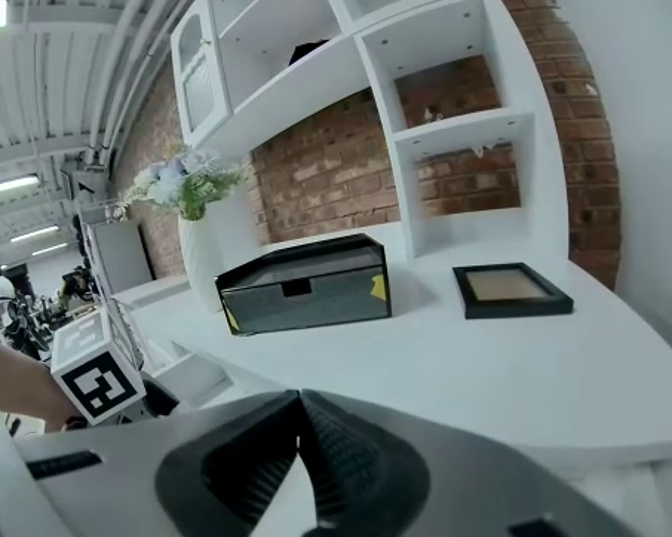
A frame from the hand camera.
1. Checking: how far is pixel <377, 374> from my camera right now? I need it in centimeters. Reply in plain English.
From the viewpoint of this photo, pixel <377, 374> is 16.0 centimeters away.
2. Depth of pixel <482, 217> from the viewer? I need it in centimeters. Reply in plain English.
Pixel <482, 217> is at a depth of 53.3 centimeters.
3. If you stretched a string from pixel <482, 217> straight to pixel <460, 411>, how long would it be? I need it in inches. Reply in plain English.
Straight-line distance, pixel <482, 217> to pixel <460, 411>: 22.0 inches.
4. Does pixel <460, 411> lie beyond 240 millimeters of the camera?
no
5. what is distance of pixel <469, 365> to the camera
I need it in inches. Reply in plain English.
In camera coordinates, pixel <469, 365> has a depth of 5.8 inches.
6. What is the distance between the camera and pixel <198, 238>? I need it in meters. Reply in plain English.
Measured from the camera, pixel <198, 238> is 0.344 meters away.
